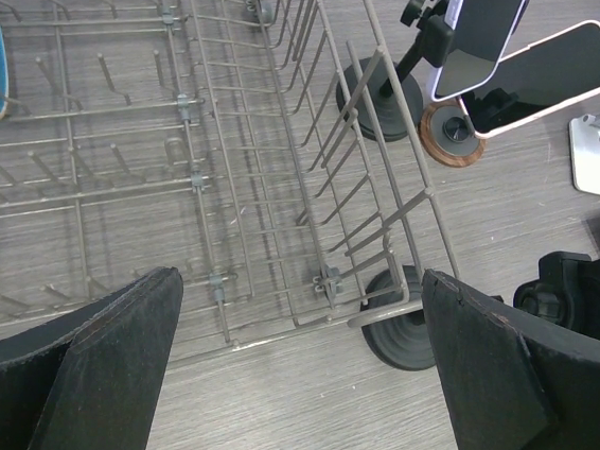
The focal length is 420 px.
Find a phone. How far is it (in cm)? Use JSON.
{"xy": [569, 67], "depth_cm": 42.0}
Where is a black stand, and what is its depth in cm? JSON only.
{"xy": [430, 46], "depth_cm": 33.4}
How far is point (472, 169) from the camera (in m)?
0.529
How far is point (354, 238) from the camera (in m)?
0.465
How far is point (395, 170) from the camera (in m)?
0.502
